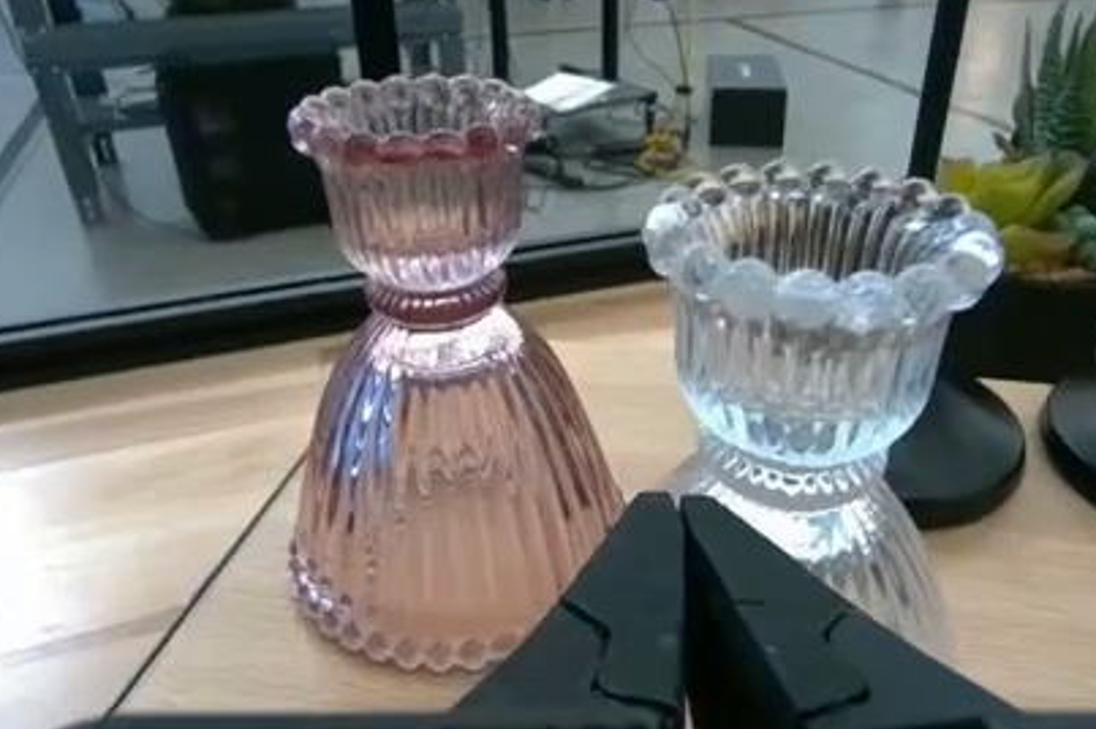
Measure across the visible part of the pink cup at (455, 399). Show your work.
Actual size ≈ 10.4 cm
Edges: (455, 77), (455, 670)
Apparent size = 670 - 77 = 593 px
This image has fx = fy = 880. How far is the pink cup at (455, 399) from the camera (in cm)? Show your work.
Distance from the camera = focal length × actual size / apparent size = 880 × 10.4 / 593 = 15.4 cm
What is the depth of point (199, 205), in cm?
264.5
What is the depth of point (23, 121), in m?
3.421
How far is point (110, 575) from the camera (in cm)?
24.3
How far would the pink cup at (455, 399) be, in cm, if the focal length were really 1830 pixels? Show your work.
Distance from the camera = focal length × actual size / apparent size = 1830 × 10.4 / 593 = 32.1 cm
